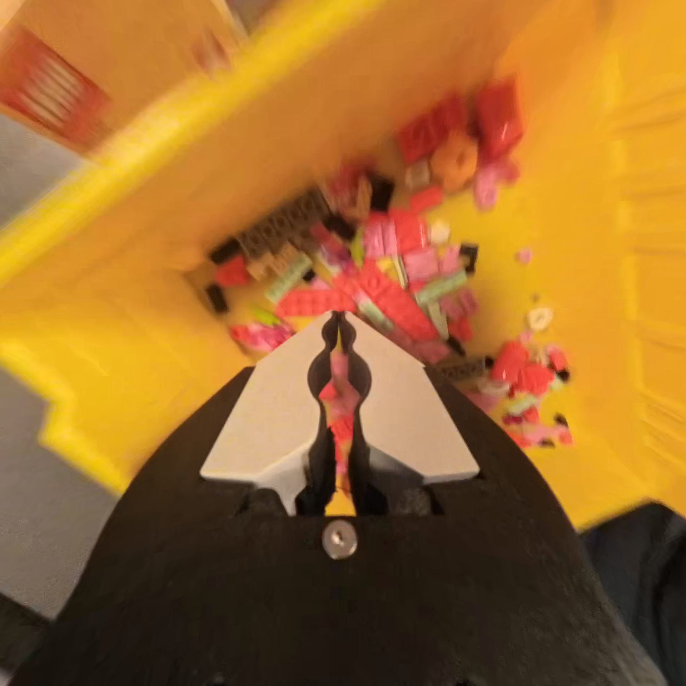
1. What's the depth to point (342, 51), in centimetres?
6 centimetres
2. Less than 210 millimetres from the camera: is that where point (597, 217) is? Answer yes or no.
Yes
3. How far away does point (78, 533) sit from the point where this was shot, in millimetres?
225 millimetres
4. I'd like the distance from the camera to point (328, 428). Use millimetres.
201 millimetres
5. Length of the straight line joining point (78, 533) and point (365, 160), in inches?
13 inches
